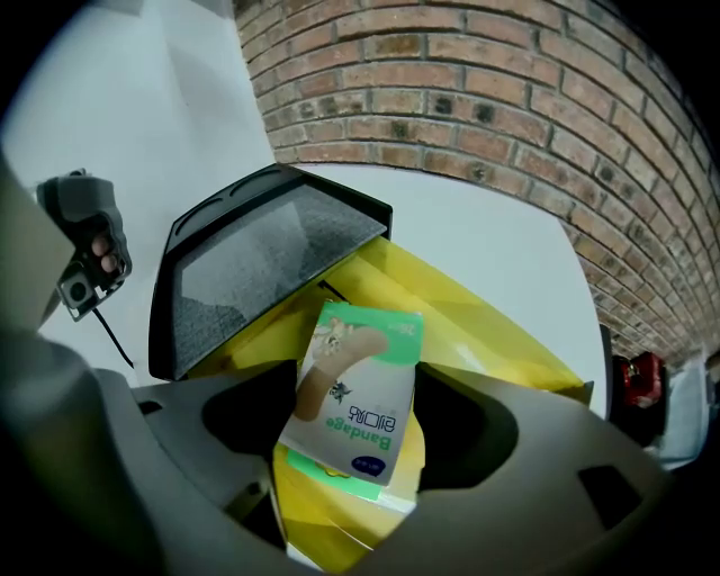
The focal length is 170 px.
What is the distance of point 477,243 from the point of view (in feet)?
0.690

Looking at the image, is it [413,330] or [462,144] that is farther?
[462,144]

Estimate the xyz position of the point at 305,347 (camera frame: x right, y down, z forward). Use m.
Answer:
(-0.046, 0.058, 0.143)

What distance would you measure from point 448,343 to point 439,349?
0.033ft

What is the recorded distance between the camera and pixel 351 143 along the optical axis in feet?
1.163

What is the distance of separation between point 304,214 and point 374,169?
0.315m

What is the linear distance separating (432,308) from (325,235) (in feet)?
0.387

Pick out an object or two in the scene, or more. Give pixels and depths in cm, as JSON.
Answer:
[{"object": "small package", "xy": [354, 383], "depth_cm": 8.7}]

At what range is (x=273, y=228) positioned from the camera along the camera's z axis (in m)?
0.153

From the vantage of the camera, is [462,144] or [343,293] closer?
[343,293]

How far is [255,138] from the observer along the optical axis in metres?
0.393

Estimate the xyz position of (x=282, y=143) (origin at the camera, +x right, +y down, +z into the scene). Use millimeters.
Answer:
(-232, -434, 419)

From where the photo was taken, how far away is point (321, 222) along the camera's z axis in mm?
150

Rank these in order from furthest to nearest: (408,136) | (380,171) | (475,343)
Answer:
(380,171) → (408,136) → (475,343)

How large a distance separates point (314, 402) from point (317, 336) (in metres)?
0.038

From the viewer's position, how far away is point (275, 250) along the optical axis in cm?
13.6

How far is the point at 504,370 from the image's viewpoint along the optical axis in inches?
4.37

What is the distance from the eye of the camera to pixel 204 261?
140 millimetres
